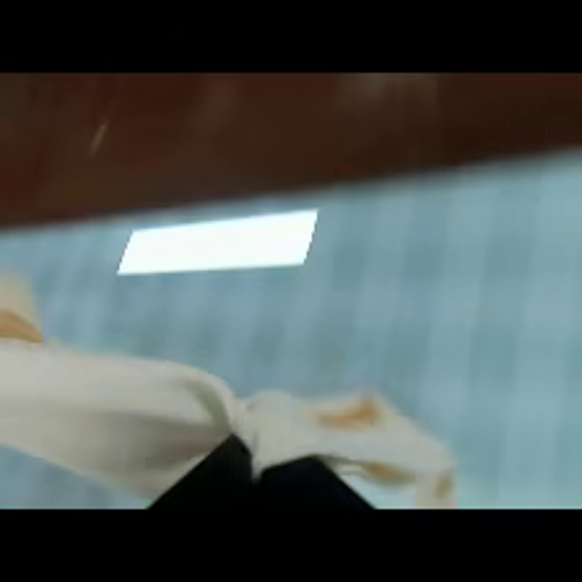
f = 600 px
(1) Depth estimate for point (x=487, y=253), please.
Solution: 0.550 m.
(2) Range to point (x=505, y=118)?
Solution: 0.591 m.
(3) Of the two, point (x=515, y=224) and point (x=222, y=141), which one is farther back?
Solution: Point (x=222, y=141).
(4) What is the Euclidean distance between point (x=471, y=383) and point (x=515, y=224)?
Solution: 0.152 m.
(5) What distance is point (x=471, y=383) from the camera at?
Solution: 0.521 m.
